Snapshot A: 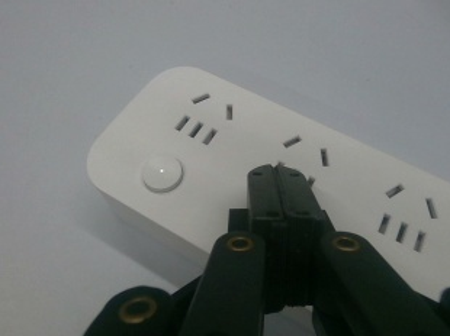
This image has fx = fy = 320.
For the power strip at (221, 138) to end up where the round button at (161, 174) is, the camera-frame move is 21 mm left, 14 mm down and 10 mm back.
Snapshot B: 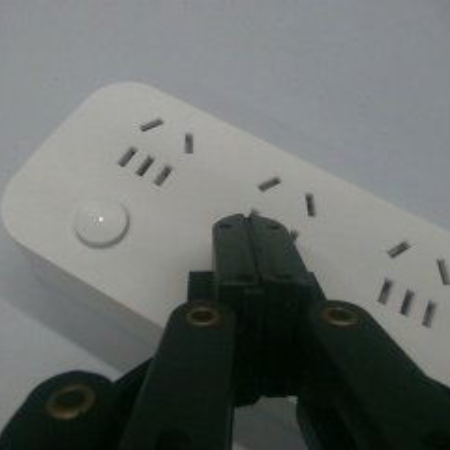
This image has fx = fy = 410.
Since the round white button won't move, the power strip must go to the left in the image to meet it.
